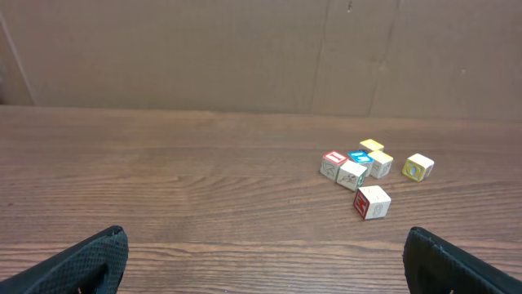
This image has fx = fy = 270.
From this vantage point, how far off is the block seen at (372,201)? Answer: About 325 mm from the camera.
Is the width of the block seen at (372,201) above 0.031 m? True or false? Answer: True.
